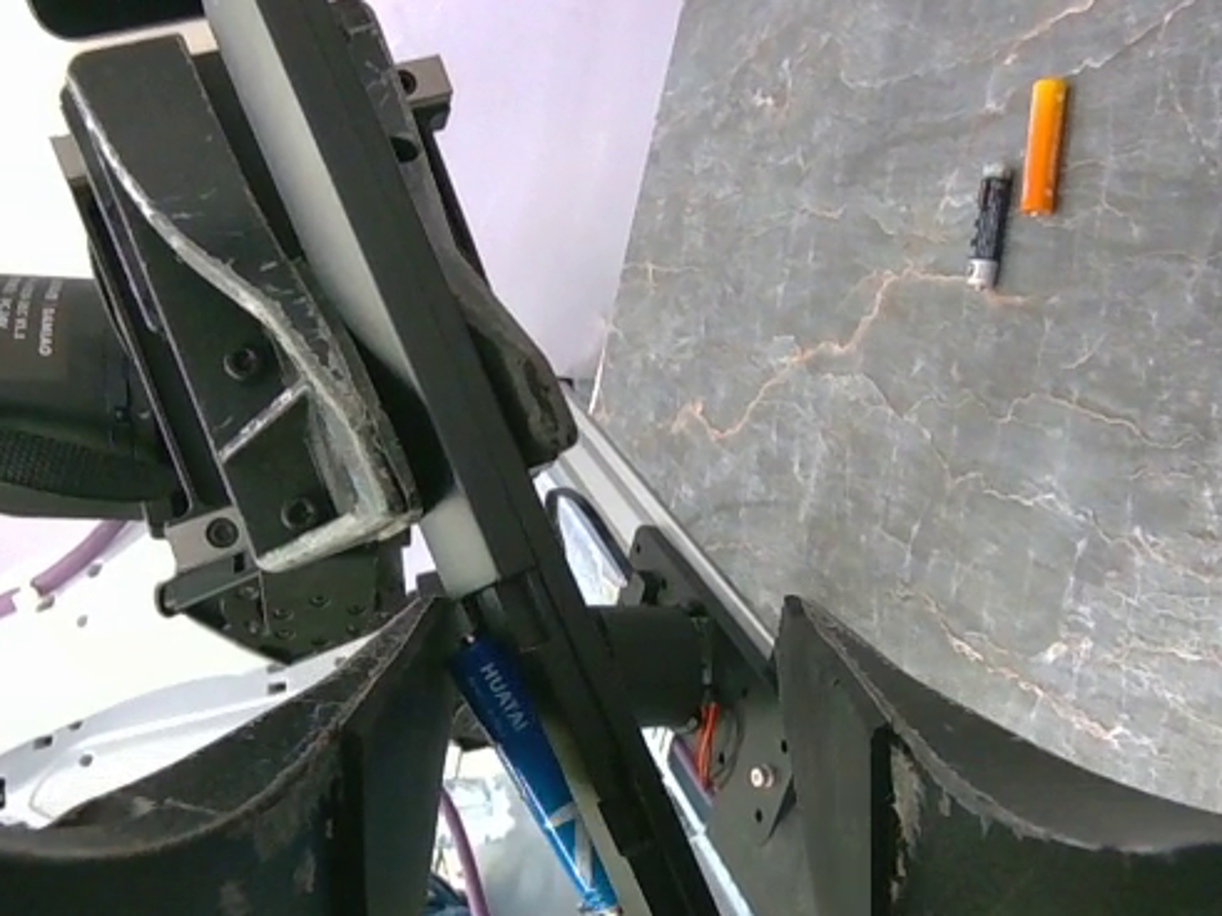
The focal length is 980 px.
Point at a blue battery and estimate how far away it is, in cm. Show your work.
Position in the image: (489, 673)
Endpoints: (470, 640), (606, 911)
Apparent span = √((606 - 470)² + (911 - 640)²) = 303 px
Actual span ≈ 4.2 cm
Distance = focal length · actual span / apparent span = 980 · 4.2 / 303 = 13.6 cm
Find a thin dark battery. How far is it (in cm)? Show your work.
Position in the image: (996, 175)
Endpoints: (981, 288), (999, 165)
Apparent span = √((999 - 981)² + (288 - 165)²) = 124 px
Actual span ≈ 4.3 cm
Distance = focal length · actual span / apparent span = 980 · 4.3 / 124 = 34.0 cm
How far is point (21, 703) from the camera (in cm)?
34.9
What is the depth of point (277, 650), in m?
0.344
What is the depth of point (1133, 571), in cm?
28.8
